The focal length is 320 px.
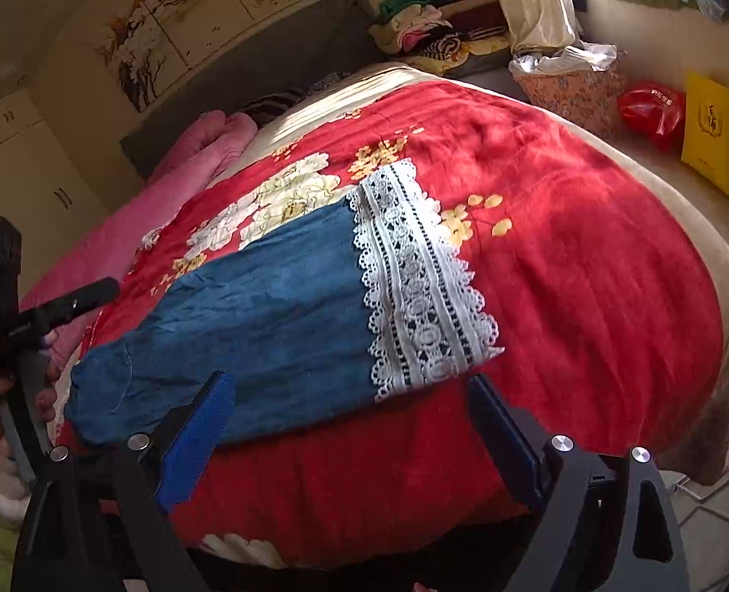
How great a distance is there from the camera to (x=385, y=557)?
12.6 cm

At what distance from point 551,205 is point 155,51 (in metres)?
2.820

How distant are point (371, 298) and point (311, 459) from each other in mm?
105

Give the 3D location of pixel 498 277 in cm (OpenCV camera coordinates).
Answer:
(8.1, -1.1, 18.0)

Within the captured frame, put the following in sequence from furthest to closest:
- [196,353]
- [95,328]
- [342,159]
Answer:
[95,328] > [342,159] > [196,353]

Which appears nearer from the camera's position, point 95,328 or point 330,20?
point 95,328

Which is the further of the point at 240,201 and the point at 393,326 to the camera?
the point at 240,201

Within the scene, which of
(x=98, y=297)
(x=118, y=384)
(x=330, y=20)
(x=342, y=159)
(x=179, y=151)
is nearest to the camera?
(x=98, y=297)

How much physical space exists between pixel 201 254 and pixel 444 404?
1.367 feet

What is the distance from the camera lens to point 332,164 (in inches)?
17.38

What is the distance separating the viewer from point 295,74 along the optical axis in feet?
5.389

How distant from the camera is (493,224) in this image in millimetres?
208

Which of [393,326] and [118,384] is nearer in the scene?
[393,326]

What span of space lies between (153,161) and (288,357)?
2597mm

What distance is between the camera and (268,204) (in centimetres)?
43.4

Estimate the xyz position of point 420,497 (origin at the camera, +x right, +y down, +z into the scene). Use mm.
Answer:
(28, 97, 130)

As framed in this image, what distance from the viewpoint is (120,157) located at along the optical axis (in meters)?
1.996

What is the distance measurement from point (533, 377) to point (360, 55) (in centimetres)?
214.1

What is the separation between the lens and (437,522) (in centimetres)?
12.1

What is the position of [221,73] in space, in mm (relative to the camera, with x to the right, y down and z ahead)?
(-966, -1538, 1628)

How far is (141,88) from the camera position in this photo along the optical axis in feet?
5.415

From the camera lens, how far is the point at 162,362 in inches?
10.08

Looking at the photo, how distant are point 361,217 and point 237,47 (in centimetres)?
224.7
